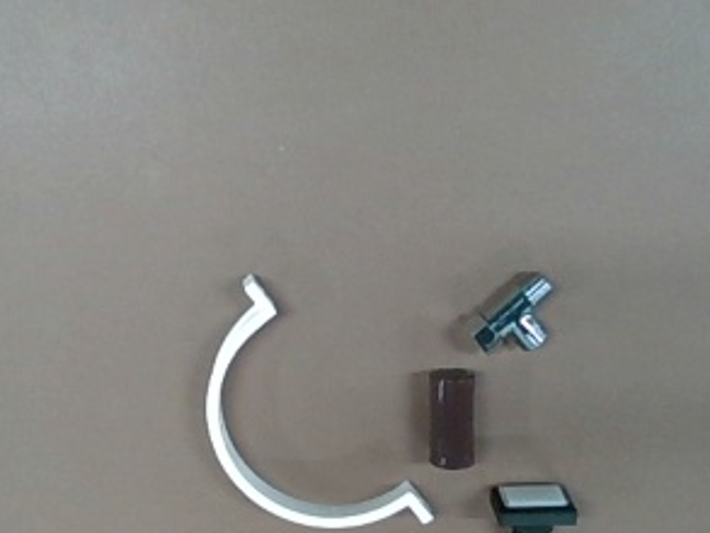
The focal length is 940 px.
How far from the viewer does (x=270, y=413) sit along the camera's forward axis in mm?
622

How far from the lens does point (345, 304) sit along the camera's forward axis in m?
0.616

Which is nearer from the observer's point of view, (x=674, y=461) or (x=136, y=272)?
(x=136, y=272)

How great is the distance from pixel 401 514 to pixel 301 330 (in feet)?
0.477

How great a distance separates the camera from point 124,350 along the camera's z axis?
61.1 centimetres

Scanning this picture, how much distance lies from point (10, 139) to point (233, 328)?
18.7 centimetres

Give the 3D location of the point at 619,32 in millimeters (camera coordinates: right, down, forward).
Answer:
(160, -141, 606)

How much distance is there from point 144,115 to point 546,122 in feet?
0.826

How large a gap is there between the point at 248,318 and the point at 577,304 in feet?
0.702

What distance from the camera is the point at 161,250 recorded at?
0.605 meters

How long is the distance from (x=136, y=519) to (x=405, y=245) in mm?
261

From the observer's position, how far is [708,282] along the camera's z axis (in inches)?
24.78

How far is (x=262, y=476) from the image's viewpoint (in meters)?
0.628

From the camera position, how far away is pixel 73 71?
23.11 inches

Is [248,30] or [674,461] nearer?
[248,30]

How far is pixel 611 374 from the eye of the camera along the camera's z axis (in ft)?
2.078

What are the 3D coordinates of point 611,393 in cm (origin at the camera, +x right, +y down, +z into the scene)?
(16.9, 8.5, 63.5)

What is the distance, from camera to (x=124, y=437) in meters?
0.619

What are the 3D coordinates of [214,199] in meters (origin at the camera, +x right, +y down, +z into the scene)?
(-0.091, -0.042, 0.603)

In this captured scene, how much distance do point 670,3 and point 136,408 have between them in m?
0.421

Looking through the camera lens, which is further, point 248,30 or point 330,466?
point 330,466
